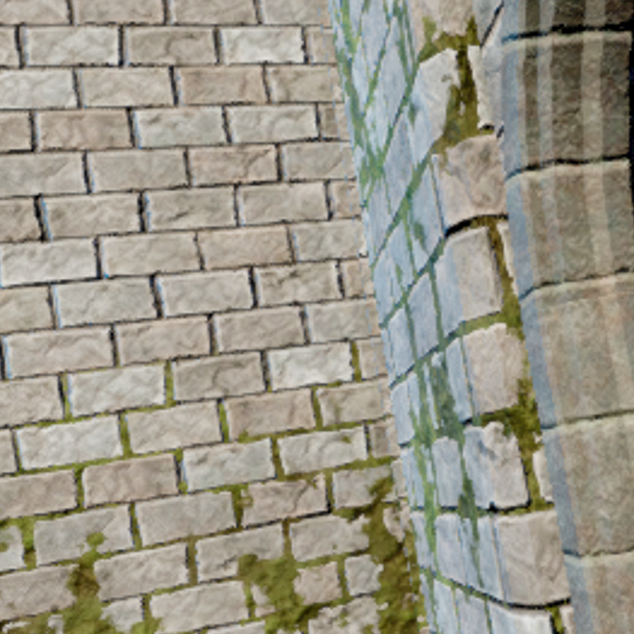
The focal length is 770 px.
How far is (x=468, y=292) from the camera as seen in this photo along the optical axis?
1.50 meters

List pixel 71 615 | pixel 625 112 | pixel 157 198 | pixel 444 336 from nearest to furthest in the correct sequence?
pixel 625 112
pixel 444 336
pixel 71 615
pixel 157 198

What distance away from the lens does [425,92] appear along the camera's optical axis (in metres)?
1.61

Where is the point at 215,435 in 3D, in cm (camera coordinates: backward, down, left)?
(-345, 52, 41)

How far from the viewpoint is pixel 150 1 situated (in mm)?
3877

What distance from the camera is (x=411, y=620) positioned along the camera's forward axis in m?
3.31

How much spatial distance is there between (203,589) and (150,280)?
133cm

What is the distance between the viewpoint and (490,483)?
1.45 meters

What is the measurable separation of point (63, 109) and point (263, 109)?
2.73ft

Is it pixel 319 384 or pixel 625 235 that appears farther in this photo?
pixel 319 384

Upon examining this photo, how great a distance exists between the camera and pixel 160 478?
339 cm

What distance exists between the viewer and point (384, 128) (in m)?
2.03

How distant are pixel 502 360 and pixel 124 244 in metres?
2.48

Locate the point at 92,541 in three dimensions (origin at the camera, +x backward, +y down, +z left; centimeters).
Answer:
(-332, 93, 88)

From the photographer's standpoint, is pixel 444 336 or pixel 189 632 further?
pixel 189 632

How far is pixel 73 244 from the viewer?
3.59 meters

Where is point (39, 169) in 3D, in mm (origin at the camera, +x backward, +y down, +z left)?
(-3657, -590, 1111)

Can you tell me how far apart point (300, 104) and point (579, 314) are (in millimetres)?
2987

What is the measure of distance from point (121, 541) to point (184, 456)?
0.42 meters

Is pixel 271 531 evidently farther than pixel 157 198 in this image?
No

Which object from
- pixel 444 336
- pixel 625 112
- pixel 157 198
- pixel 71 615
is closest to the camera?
pixel 625 112

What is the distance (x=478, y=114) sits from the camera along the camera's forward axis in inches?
60.8

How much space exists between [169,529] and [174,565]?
15 centimetres
